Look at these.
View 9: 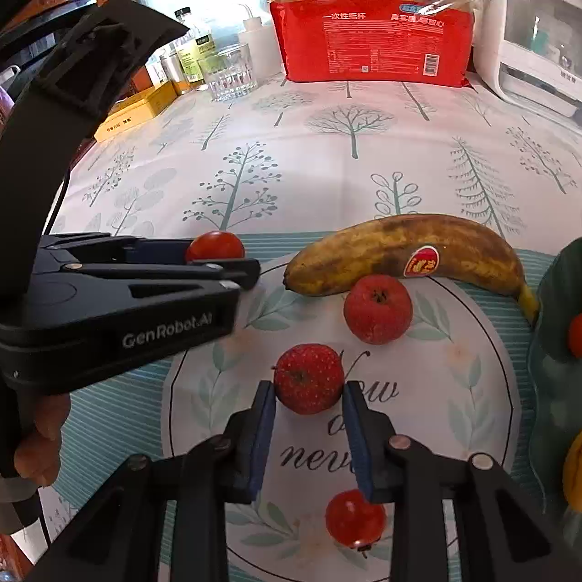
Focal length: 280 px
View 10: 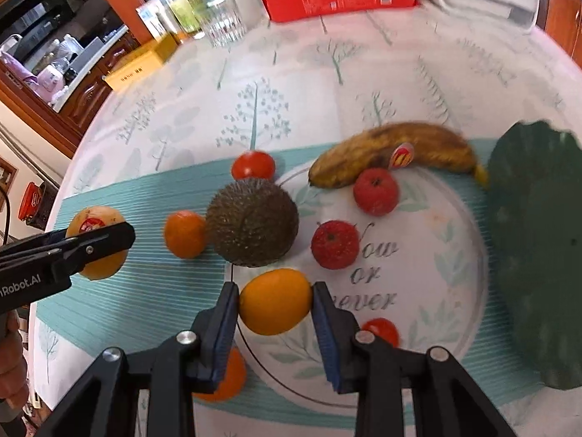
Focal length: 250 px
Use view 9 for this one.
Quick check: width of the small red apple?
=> 3.2 centimetres
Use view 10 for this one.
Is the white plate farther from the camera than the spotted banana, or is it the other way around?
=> The spotted banana
